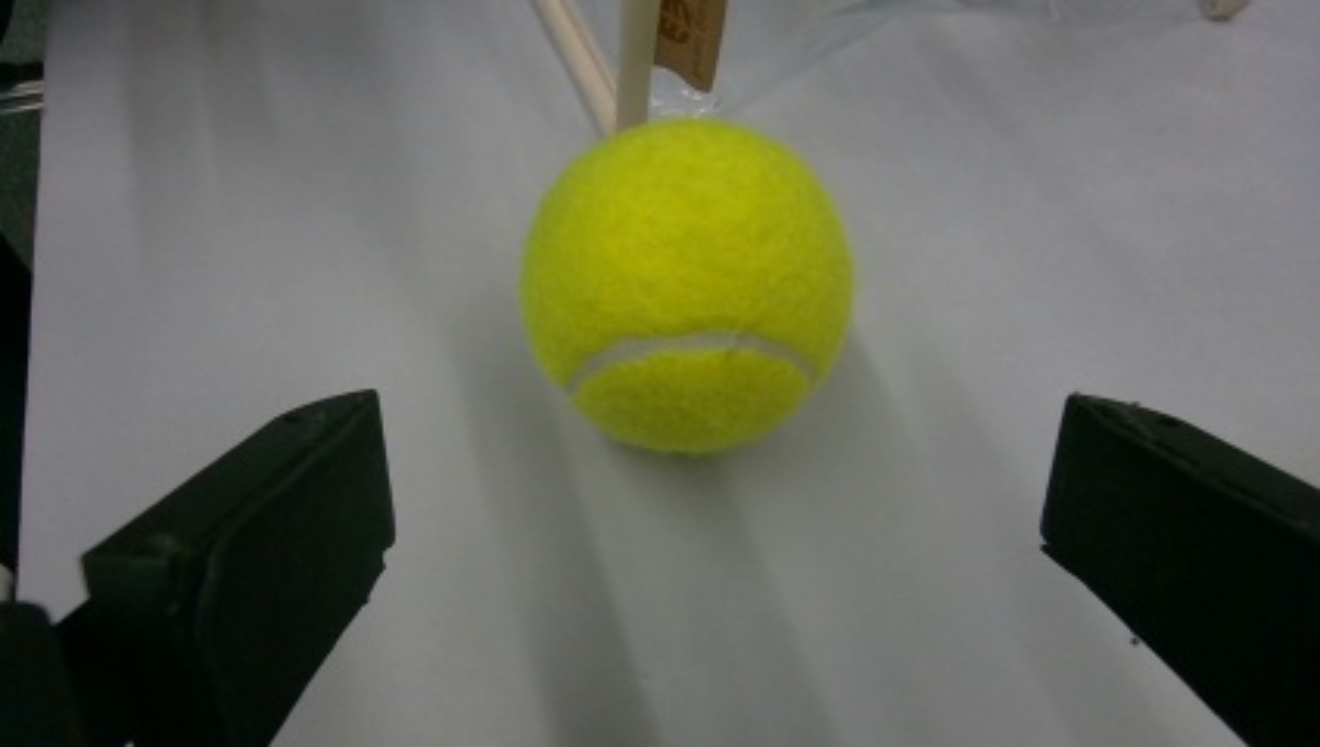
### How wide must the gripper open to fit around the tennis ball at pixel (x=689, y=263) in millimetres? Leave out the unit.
60

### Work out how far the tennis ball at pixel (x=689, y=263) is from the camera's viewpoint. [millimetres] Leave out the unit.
110

